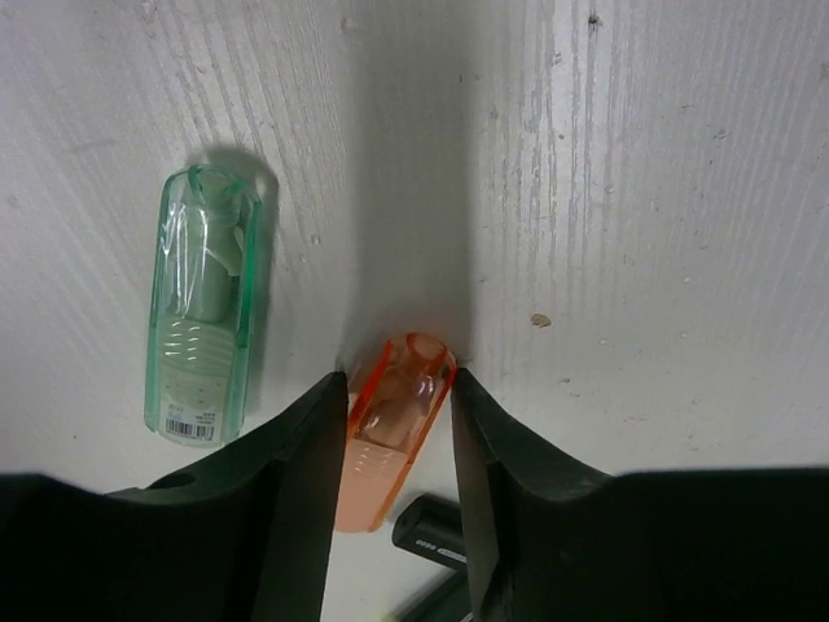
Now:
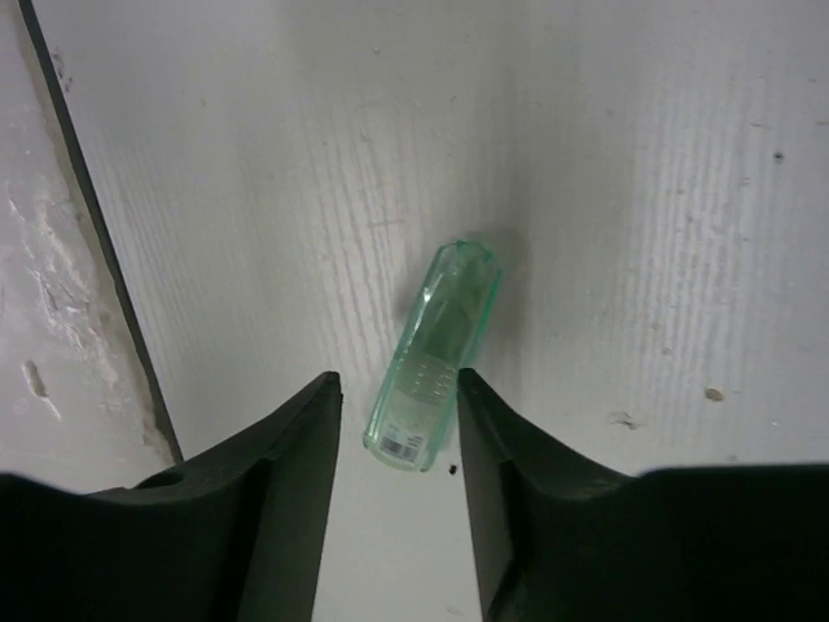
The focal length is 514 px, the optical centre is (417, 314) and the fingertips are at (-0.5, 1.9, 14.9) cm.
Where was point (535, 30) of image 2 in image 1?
out of view
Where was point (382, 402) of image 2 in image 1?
[153, 382]
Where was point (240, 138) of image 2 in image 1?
out of view
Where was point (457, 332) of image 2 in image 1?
[220, 289]
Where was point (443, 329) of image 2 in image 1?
[203, 289]
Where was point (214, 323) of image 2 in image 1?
out of view
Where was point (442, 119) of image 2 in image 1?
out of view
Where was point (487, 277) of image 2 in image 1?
[243, 213]
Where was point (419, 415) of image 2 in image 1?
[201, 390]
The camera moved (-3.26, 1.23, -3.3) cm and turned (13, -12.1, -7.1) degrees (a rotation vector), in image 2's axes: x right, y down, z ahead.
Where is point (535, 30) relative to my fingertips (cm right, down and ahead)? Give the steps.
Same point in image 1: out of view, so can't triangulate
Depth by eye ≈ 12.9 cm
Right of the camera = (x - centre x) × depth / focal length = (535 - 417) × 12.9 / 514 = 3.0 cm
Down from the camera = (y - centre y) × depth / focal length = (30 - 314) × 12.9 / 514 = -7.1 cm
Offset = (right, down, depth) - fingertips = (3.0, -7.1, 12.9) - (-0.5, 1.9, 14.9) = (3.5, -9.0, -2.0) cm
Between the fingers? no
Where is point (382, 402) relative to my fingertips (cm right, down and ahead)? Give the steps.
Same point in image 1: (153, 382)
Lens distortion: small
Without the rotation = (153, 382) rotated by (-13, 12.1, 7.1) degrees = (256, 469)
Parallax in x = 256 - 382 = -126 px
Pixels from centre = 256 - 417 = -161 px
Depth = (focal length × move right - pixels from centre × move ahead) / parallax = (514 × (-3.26) - (-161) × (-3.3)) / (-126) = (-1675.64 - 531.3) / (-126) = -2206.94 / (-126) = 17.5 cm
Right of the camera = (x - centre x) × depth / focal length = (382 - 417) × 17.5 / 514 = -1.2 cm
Down from the camera = (y - centre y) × depth / focal length = (402 - 314) × 17.5 / 514 = 3.0 cm
Offset = (right, down, depth) - fingertips = (-1.2, 3.0, 17.5) - (-0.5, 1.9, 14.9) = (-0.7, 1.1, 2.6) cm
Between the fingers? no
